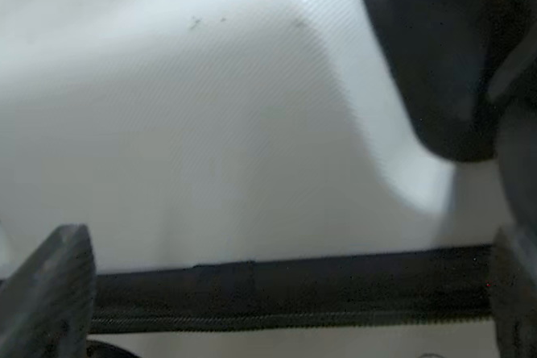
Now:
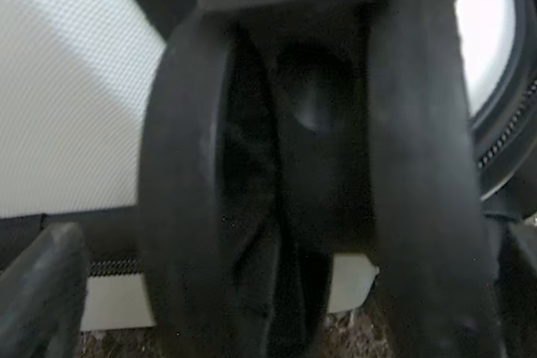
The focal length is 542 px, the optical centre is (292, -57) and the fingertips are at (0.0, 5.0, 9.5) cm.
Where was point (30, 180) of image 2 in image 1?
[252, 223]
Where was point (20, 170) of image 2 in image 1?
[246, 212]
